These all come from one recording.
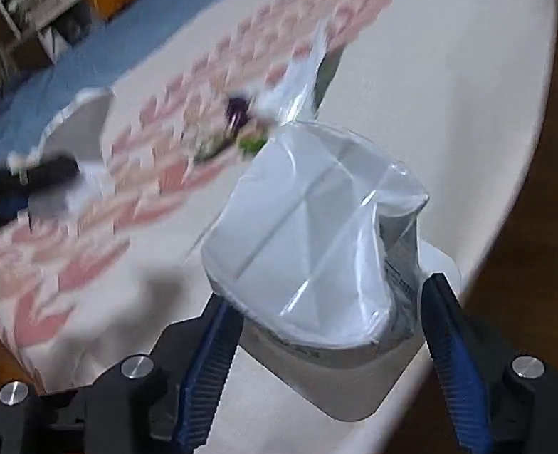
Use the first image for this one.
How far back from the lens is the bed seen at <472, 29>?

42.6 cm.

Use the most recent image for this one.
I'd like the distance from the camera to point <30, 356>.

30.8 cm.

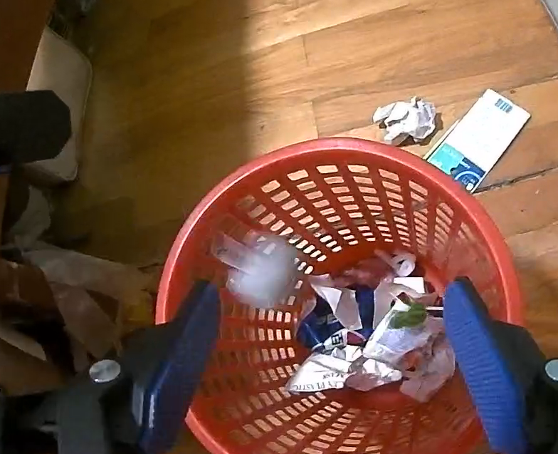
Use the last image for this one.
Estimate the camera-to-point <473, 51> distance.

55.5 cm.

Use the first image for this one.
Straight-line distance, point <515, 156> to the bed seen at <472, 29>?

20.3 cm.

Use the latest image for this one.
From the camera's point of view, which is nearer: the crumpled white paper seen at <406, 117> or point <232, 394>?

Point <232, 394>.

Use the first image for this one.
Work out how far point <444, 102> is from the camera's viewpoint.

35.2 cm.

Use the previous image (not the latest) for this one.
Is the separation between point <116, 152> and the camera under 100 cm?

Yes.

